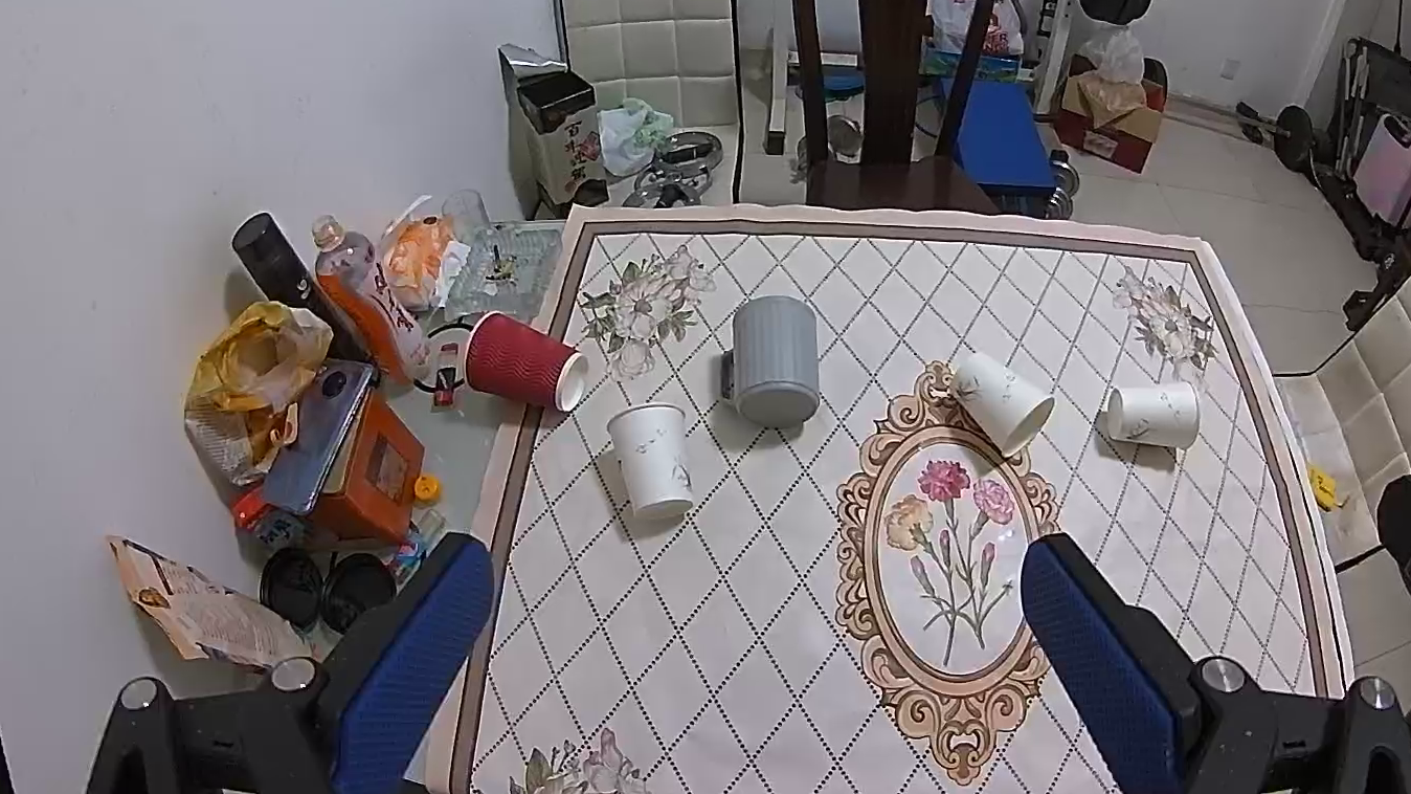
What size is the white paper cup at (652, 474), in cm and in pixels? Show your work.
True size ≈ 10.0 cm
Opposite edges: (644, 404), (657, 517)
Apparent size = √((657 − 644)² + (517 − 404)²) = 114 px
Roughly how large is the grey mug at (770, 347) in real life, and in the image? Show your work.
True size ≈ 12.5 cm
Opposite edges: (770, 295), (770, 426)
Apparent size = 426 − 295 = 131 px
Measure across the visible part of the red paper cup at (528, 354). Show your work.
True size ≈ 7.3 cm
Opposite edges: (518, 400), (535, 329)
Apparent size = √((535 − 518)² + (400 − 329)²) = 73 px
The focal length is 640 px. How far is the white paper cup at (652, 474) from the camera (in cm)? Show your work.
Distance from the camera = focal length × true size ÷ apparent size = 640 × 10.0 ÷ 114 = 56.1 cm
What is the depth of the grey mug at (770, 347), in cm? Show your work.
Distance from the camera = focal length × true size ÷ apparent size = 640 × 12.5 ÷ 131 = 61.1 cm
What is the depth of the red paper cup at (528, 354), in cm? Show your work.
Distance from the camera = focal length × true size ÷ apparent size = 640 × 7.3 ÷ 73 = 64.0 cm
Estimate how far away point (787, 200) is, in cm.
191.4
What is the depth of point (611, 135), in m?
1.28
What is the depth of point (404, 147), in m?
0.81
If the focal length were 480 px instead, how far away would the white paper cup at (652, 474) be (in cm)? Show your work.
Distance from the camera = focal length × true size ÷ apparent size = 480 × 10.0 ÷ 114 = 42.1 cm
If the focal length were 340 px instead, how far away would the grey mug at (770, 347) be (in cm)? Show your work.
Distance from the camera = focal length × true size ÷ apparent size = 340 × 12.5 ÷ 131 = 32.4 cm
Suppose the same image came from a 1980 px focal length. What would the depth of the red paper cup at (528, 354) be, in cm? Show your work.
Distance from the camera = focal length × true size ÷ apparent size = 1980 × 7.3 ÷ 73 = 198.0 cm
